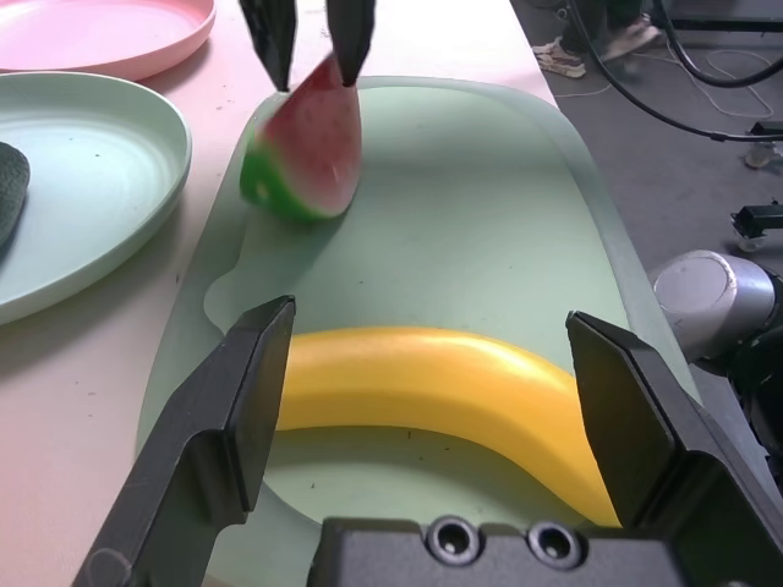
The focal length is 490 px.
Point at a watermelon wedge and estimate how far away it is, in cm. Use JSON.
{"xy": [302, 159], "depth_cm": 21.9}
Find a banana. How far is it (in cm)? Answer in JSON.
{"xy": [480, 390], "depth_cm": 14.8}
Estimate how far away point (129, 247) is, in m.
0.212
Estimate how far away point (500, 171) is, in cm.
29.0
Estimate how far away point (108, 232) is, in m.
0.241
